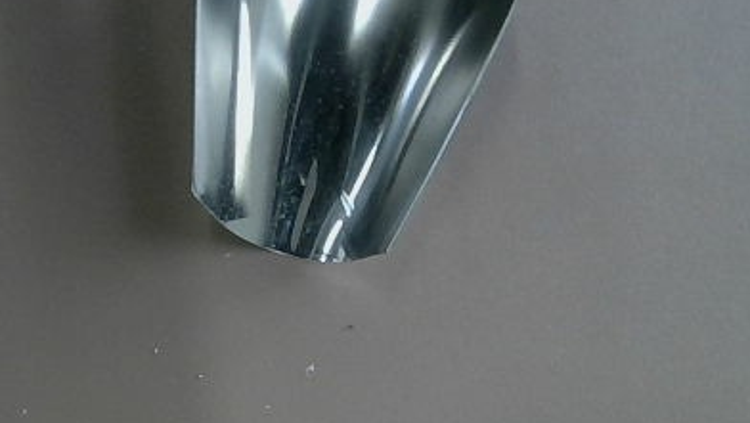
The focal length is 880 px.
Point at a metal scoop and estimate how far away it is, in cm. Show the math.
Pixel: (356, 48)
Edges: (193, 60), (484, 65)
Size in the image = sqrt((484 - 193)**2 + (65 - 60)**2) = 291 px
Physical size ~ 9.1 cm
Distance from the camera = focal length * physical size / size in the image = 880 * 9.1 / 291 = 27.5 cm
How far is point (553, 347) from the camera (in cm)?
31.0
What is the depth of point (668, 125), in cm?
29.9
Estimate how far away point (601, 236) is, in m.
0.304
